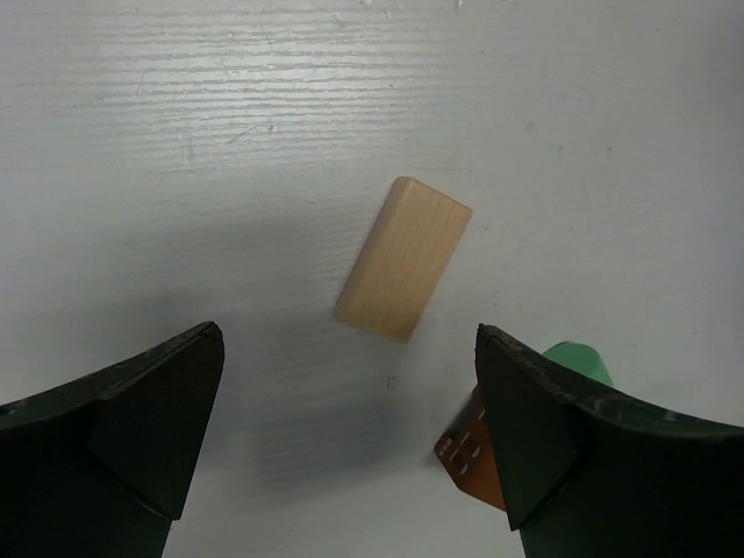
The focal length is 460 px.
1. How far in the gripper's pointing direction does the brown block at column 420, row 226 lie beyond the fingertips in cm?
4.4
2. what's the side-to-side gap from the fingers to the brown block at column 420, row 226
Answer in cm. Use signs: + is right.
+2.6
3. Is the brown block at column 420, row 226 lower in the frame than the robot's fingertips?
no
